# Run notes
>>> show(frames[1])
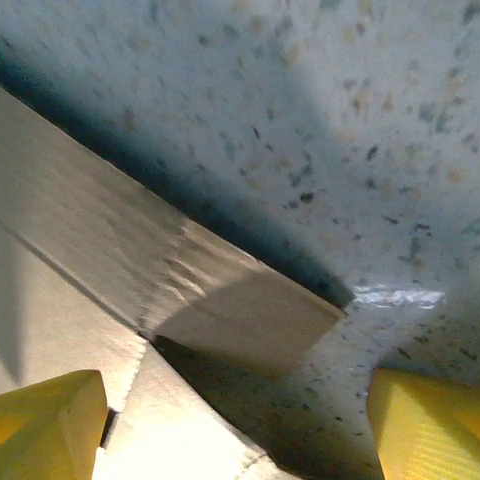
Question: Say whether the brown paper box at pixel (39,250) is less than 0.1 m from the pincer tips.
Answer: Yes

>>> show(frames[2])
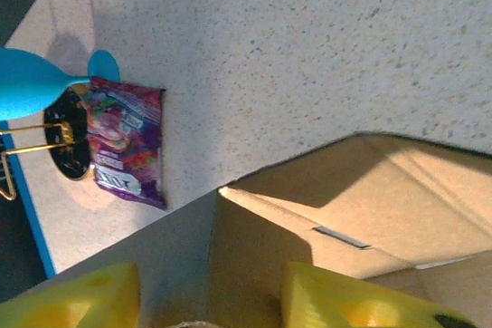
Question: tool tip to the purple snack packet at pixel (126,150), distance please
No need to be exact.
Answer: ~0.35 m

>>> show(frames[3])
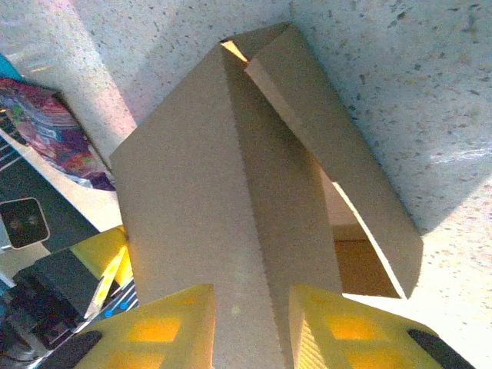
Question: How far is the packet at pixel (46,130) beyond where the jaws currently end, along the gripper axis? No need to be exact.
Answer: ~0.26 m

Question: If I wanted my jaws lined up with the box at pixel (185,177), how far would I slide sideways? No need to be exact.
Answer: Left by 0.03 m

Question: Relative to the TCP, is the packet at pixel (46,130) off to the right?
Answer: No

